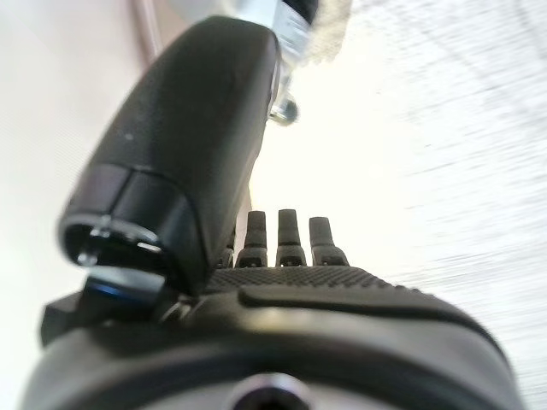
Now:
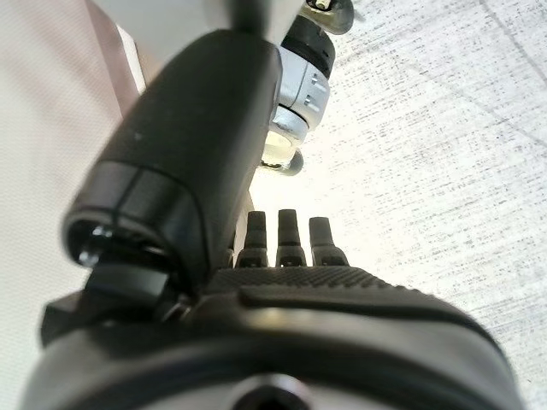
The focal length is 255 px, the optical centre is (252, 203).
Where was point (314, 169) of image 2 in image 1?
[310, 123]
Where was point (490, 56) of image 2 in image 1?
[493, 20]
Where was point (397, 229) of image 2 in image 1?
[379, 186]
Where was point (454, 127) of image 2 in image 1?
[446, 90]
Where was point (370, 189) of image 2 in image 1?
[359, 146]
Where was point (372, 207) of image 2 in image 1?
[359, 164]
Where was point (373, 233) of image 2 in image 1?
[357, 188]
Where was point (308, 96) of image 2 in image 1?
[295, 42]
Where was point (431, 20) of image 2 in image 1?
out of view
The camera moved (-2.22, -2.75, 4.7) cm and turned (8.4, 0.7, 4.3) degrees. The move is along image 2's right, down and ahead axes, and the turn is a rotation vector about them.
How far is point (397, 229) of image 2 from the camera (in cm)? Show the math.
Same point in image 1: (379, 186)
Lens distortion: small
With the camera's turn undone = (379, 186) rotated by (-8.4, -0.7, -4.3) degrees = (375, 214)
Disparity in x = 375 - 397 = -22 px
Pixels from centre = 375 - 252 = 123 px
Depth = (focal length · move right - pixels from centre · move ahead) / disparity = (255 · (-2.22) - 123 · 4.7) / (-22) = (-566.1 - 578.1) / (-22) = -1144.2 / (-22) = 52.0 cm
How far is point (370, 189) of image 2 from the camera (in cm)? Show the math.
Same point in image 1: (359, 146)
Lens distortion: small
With the camera's turn undone = (359, 146) rotated by (-8.4, -0.7, -4.3) degrees = (350, 177)
Disparity in x = 350 - 370 = -20 px
Pixels from centre = 350 - 252 = 98 px
Depth = (focal length · move right - pixels from centre · move ahead) / disparity = (255 · (-2.22) - 98 · 4.7) / (-20) = (-566.1 - 460.6) / (-20) = -1026.7 / (-20) = 51.3 cm
